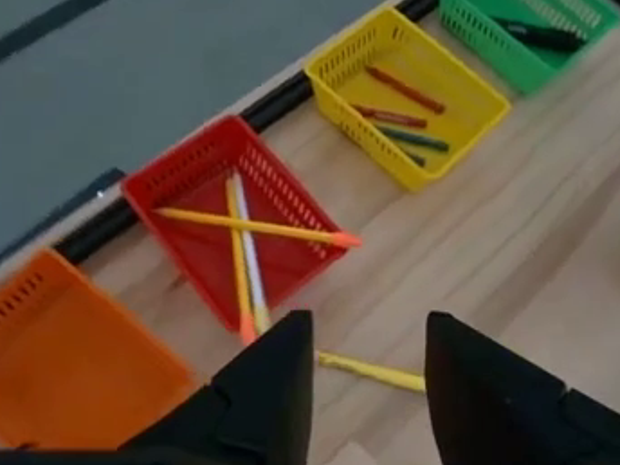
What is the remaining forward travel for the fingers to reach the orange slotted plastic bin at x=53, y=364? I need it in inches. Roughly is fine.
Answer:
11 inches
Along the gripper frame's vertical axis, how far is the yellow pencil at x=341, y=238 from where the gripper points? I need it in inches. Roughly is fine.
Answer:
4 inches down
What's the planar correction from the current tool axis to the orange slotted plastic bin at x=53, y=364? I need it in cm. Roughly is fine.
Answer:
22 centimeters to the left, 18 centimeters down
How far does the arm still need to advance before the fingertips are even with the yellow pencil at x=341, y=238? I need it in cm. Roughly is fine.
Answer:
31 centimeters
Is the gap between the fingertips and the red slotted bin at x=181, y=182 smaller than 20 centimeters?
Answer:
No
